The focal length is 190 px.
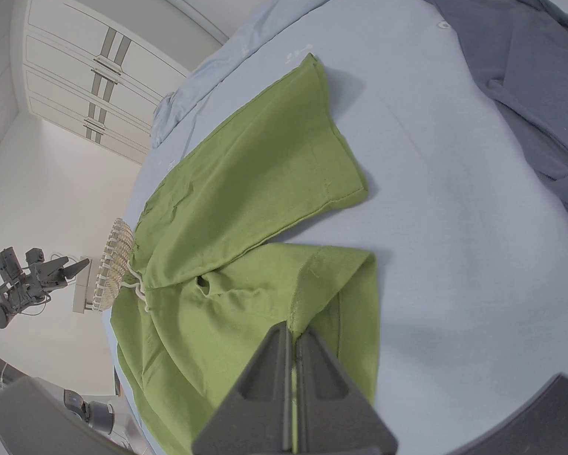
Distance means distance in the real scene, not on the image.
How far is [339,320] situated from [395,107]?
14.6 cm

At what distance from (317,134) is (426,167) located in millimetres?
87

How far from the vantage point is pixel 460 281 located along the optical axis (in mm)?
67

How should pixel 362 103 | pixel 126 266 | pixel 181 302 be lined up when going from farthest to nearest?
pixel 126 266 > pixel 181 302 > pixel 362 103

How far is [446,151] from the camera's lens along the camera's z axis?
85mm

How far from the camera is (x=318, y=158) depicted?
5.37 inches

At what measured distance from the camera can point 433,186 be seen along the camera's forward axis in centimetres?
8.6

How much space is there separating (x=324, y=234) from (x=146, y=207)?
480mm

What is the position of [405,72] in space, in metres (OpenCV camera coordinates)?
(0.099, -0.127, 0.114)

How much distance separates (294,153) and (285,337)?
13.1 centimetres

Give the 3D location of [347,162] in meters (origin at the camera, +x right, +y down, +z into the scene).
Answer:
(0.042, -0.043, 0.119)

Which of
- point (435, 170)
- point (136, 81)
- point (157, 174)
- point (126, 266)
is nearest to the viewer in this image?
point (435, 170)

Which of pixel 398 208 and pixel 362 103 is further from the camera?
pixel 362 103

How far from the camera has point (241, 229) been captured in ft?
0.515

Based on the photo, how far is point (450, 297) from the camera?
0.067 m

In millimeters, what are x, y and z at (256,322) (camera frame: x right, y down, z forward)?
(-19, 63, 120)

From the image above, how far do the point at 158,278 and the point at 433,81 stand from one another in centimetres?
31.1

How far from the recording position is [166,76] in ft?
3.002

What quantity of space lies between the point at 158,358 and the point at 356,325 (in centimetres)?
21.4

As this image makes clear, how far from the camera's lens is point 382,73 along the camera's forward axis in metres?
0.128

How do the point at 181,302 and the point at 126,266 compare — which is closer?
the point at 181,302

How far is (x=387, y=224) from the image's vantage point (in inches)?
3.84

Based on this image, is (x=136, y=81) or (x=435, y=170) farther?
(x=136, y=81)
